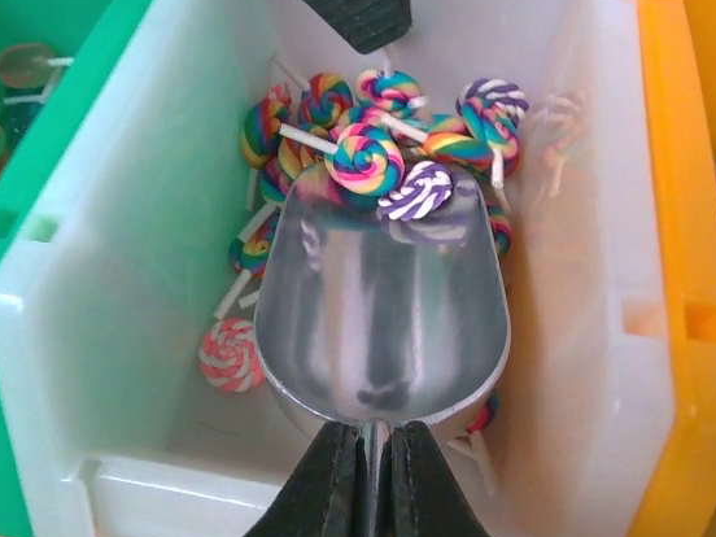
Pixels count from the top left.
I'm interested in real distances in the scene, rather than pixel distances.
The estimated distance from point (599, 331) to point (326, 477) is 5 centimeters.
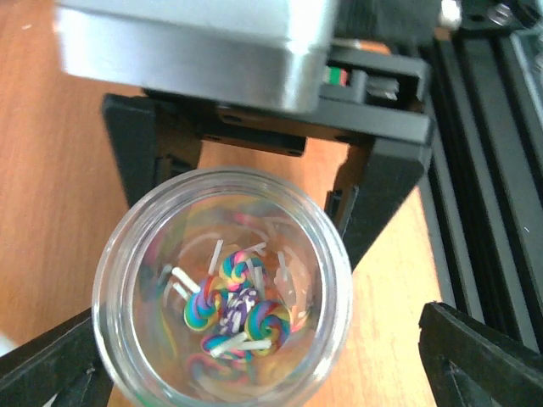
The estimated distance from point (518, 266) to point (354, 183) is 17 centimeters.
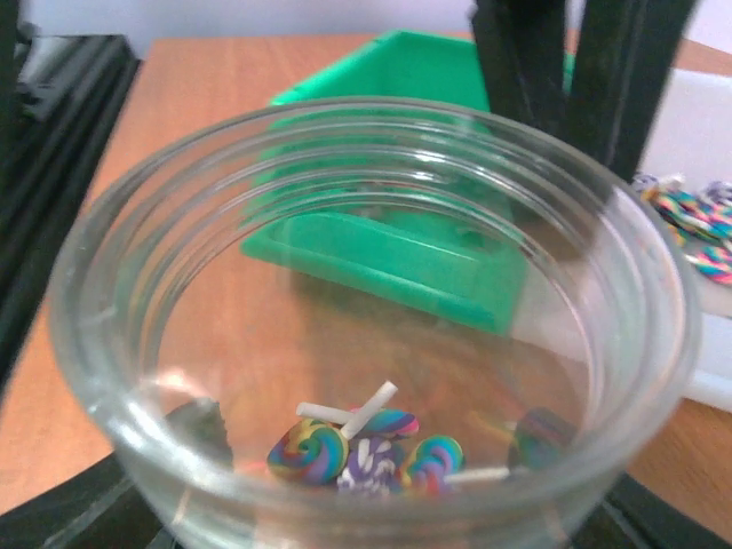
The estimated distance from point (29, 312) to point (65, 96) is 28 centimeters.
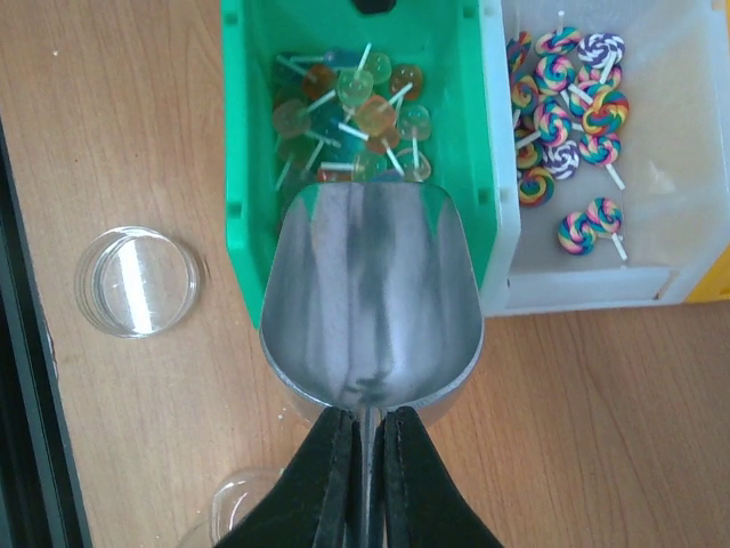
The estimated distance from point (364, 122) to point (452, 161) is 6 centimeters.
